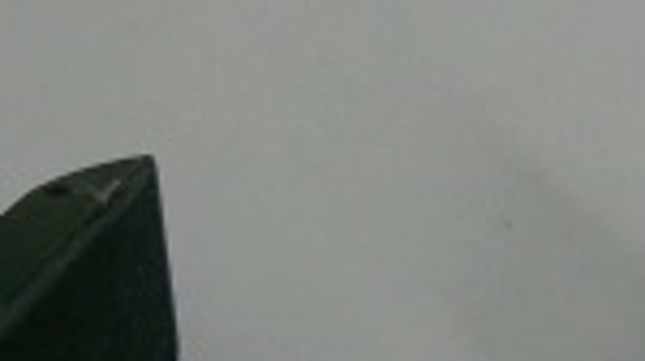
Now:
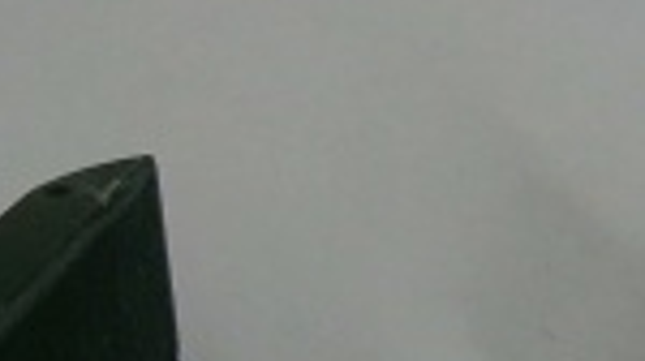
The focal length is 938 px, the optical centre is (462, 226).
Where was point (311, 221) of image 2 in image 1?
[296, 161]
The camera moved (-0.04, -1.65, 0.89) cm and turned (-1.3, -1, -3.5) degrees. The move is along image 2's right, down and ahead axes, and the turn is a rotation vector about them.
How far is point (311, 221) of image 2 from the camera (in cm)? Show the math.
Match in image 1: (296, 161)
Lens distortion: small
With the camera's turn undone = (296, 161) rotated by (1.3, 1, 3.5) degrees = (317, 130)
Disparity in y = 130 - 221 = -91 px
Pixels from centre = 130 - 226 = -96 px
Depth = (focal length * move down - pixels from centre * move ahead) / disparity = (938 * (-1.65) - (-96) * 0.89) / (-91) = (-1547.7 - (-85.44)) / (-91) = -1462.26 / (-91) = 16.1 cm
